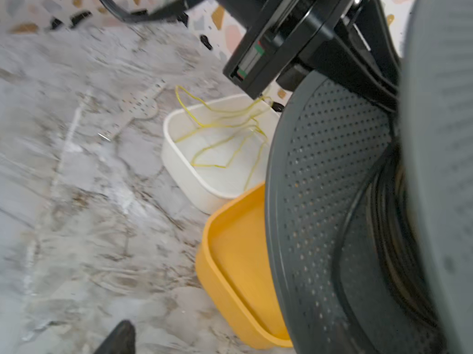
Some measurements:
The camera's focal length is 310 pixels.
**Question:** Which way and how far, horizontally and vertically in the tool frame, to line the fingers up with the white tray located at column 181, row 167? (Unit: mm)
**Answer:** Move the gripper 67 millimetres left and 116 millimetres down.

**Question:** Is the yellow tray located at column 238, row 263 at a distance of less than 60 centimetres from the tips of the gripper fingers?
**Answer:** yes

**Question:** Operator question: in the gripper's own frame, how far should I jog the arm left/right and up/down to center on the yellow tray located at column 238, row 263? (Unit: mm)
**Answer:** It's 11 millimetres right and 222 millimetres down.

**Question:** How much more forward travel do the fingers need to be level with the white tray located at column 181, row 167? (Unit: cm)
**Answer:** The white tray located at column 181, row 167 is 31.7 centimetres ahead.

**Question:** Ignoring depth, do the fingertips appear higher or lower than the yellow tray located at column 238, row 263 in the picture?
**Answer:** The fingertips are lower in the picture.

